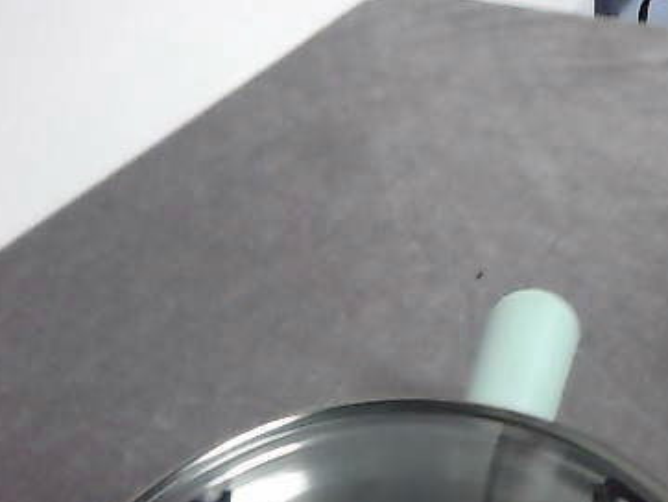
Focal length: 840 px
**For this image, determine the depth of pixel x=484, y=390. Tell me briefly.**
9.8 inches, roughly.

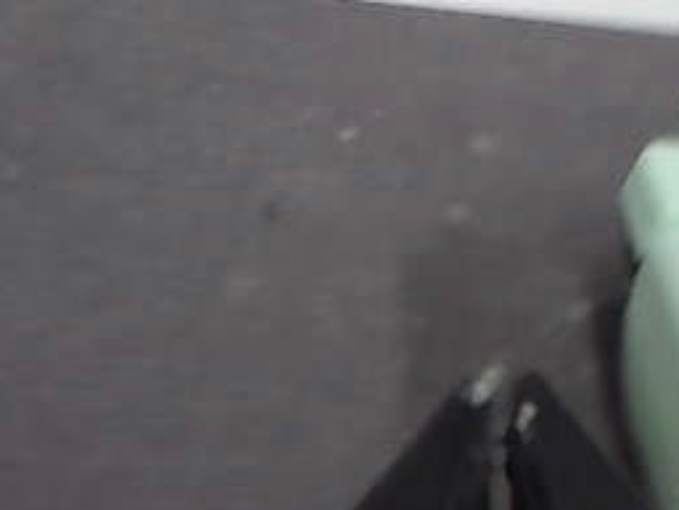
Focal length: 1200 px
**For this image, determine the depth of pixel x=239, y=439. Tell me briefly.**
14.2 inches, roughly.

